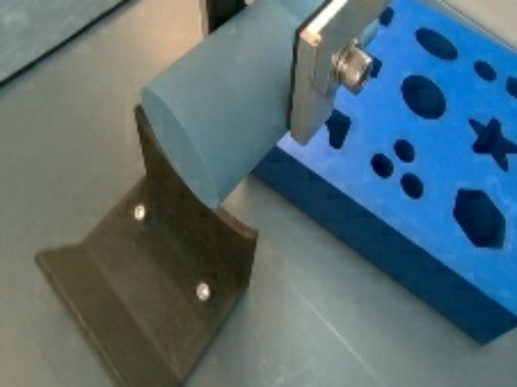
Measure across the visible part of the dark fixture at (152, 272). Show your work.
True size ≈ 12.2 cm
Opposite edges: (91, 231), (222, 319)
Apparent size = √((222 − 91)² + (319 − 231)²) = 158 px
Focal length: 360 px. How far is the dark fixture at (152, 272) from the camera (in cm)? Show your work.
Distance from the camera = focal length × true size / apparent size = 360 × 12.2 / 158 = 27.8 cm
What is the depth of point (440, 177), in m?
0.30
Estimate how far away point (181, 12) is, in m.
0.44
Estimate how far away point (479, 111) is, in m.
0.34
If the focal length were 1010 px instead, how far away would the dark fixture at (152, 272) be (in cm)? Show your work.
Distance from the camera = focal length × true size / apparent size = 1010 × 12.2 / 158 = 78.0 cm
